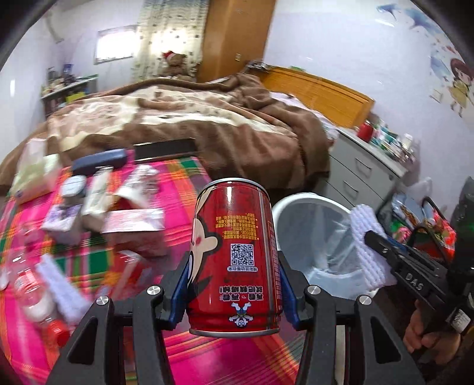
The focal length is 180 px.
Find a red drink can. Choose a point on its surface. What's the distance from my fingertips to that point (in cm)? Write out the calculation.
Where the fingertips would meet: pixel (234, 255), depth ≈ 13.1 cm
Red drink can: pixel (234, 293), depth ≈ 7.7 cm
Ahead = object depth − fingertip depth = 7.7 − 13.1 = -5.4 cm
Right of the fingertips ≈ 0.0 cm
Down from the fingertips ≈ 0.4 cm
Distance = √(ahead² + right² + down²) = √((-5.4)² + 0.0² + 0.4²) = 5.4 cm
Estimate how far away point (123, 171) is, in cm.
32.2
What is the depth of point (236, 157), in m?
0.654
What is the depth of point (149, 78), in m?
1.781
